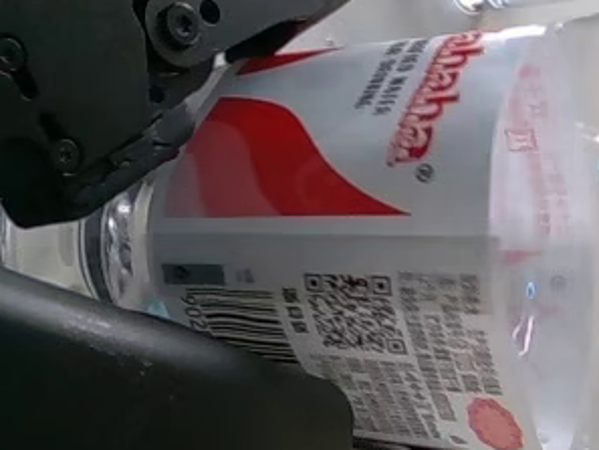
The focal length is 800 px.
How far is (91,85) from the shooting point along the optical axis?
3.29 inches

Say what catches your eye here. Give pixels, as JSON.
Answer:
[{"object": "bottle", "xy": [444, 285]}]

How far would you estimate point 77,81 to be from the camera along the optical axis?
0.082m

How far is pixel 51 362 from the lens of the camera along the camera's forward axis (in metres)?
0.061

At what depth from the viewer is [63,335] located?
0.202 feet

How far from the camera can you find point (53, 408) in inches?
2.40

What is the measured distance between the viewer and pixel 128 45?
86 millimetres

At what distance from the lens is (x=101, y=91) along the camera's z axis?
85 millimetres

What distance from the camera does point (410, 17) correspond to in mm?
279
